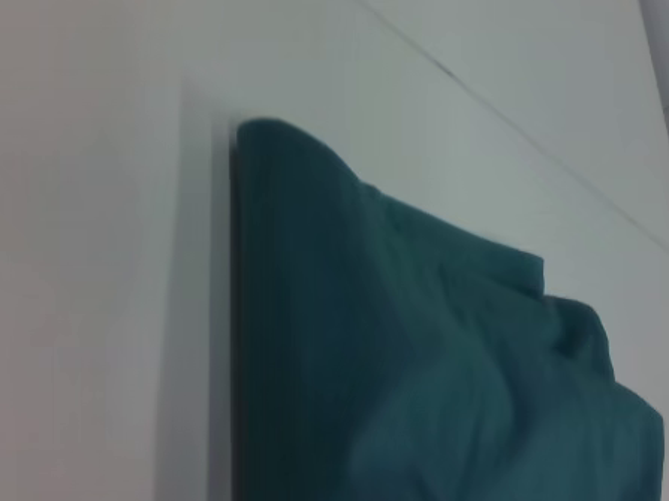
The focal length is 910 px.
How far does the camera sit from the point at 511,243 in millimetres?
510

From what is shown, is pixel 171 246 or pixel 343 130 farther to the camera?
pixel 343 130

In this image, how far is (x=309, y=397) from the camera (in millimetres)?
286

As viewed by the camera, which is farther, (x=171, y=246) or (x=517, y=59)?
(x=517, y=59)

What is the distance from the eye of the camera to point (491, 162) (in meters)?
0.522

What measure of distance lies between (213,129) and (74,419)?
4.80 inches

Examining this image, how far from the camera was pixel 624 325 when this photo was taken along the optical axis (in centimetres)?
63.5

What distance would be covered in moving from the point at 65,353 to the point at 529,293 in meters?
0.280

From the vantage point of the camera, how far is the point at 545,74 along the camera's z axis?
0.649 meters

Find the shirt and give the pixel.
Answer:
[430,409]

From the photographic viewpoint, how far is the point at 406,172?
16.95 inches

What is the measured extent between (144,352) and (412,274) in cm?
14.7

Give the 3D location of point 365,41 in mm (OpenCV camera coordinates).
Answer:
(15, -101, 436)

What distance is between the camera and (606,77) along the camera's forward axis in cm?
78.7

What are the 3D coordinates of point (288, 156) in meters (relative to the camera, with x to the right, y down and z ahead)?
(-0.016, -0.033, 0.313)

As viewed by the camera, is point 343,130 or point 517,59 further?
point 517,59

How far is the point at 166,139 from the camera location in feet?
0.977

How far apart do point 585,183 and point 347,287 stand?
0.398 metres
